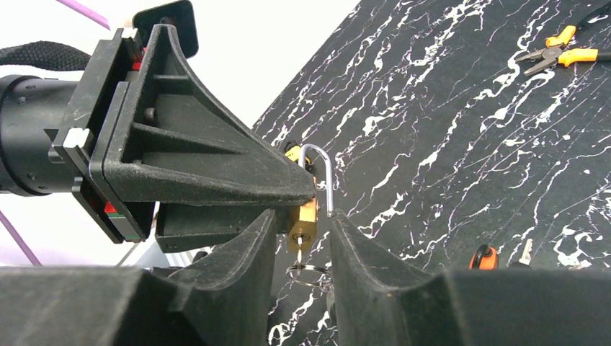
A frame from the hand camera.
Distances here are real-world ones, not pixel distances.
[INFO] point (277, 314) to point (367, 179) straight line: 9.4 in
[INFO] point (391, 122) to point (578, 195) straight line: 10.1 in
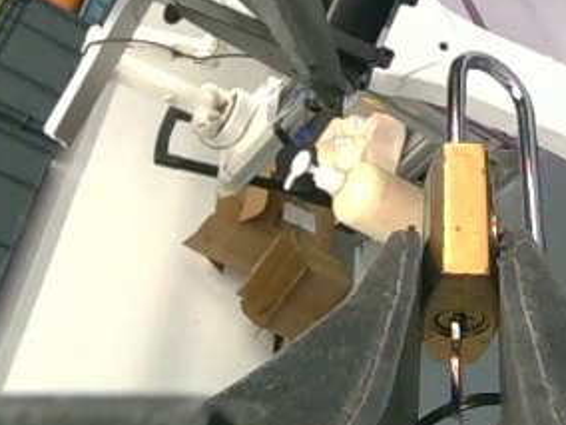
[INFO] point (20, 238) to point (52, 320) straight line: 10.1 in
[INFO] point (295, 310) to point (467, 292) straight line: 108.3 in
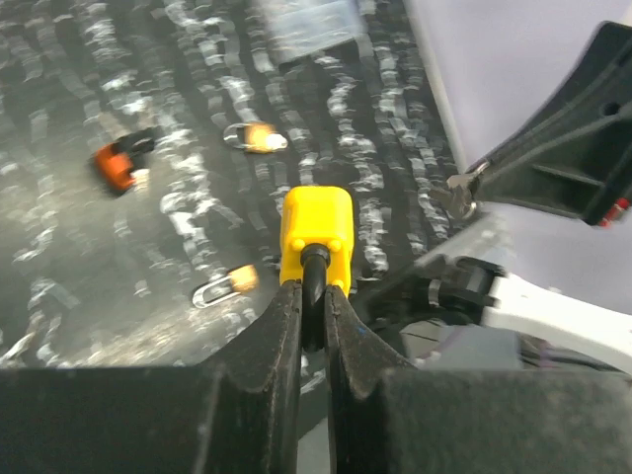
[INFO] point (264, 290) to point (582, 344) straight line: 15.2 in
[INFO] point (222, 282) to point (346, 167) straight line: 9.9 in
